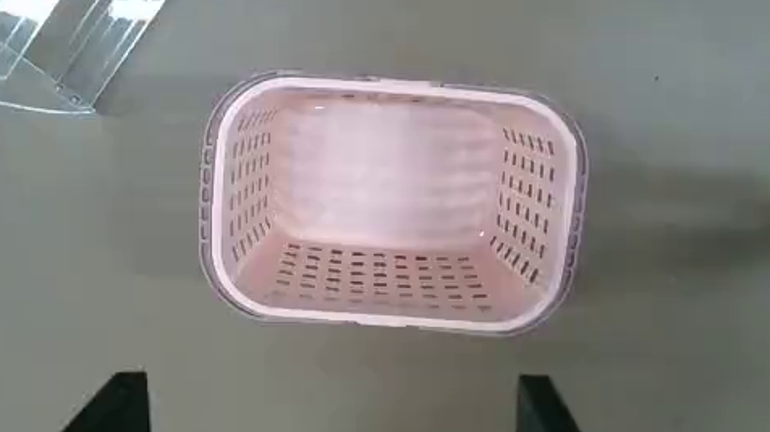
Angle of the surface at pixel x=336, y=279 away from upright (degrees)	5°
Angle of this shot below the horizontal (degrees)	77°
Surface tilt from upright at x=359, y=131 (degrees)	88°
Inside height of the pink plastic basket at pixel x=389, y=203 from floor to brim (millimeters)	171 millimeters
